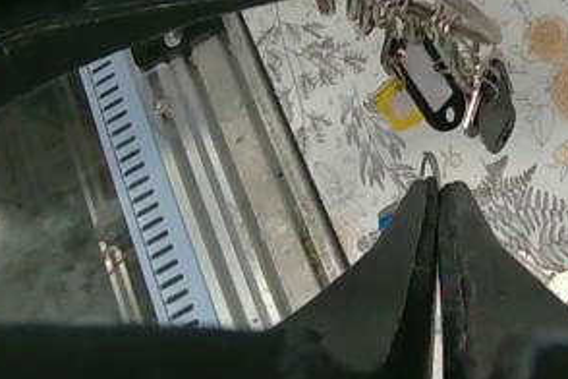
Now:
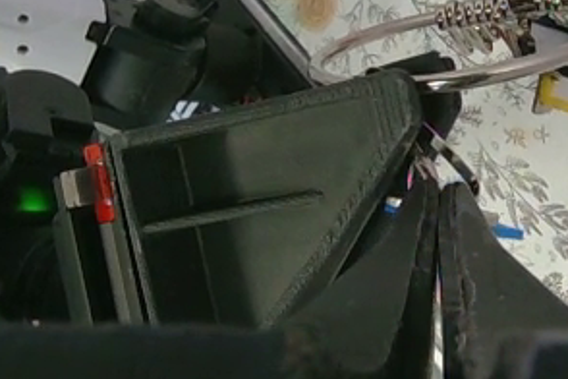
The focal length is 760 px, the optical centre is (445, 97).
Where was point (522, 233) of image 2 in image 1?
[365, 183]
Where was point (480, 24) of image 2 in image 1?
moved
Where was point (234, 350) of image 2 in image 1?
on the gripper
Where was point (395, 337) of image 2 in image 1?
on the gripper
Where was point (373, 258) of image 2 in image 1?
on the gripper
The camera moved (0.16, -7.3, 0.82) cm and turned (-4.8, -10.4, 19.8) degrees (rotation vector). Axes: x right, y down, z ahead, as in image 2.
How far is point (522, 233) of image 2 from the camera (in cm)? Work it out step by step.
In image 1: (365, 183)
Lens distortion: small
Corrected for the turn = (365, 183) rotated by (4.8, 10.4, -19.8) degrees = (524, 118)
Disparity in y = 118 - 233 = -115 px
Pixels from centre = 118 - 97 = 21 px
Depth = (focal length · move down - pixels from centre · move ahead) / disparity = (760 · (-7.3) - 21 · 0.82) / (-115) = (-5548 - 17.22) / (-115) = -5565.22 / (-115) = 48.4 cm
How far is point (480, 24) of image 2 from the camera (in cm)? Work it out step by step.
In image 1: it moved, so can't triangulate
Estimated depth ≈ 20.6 cm
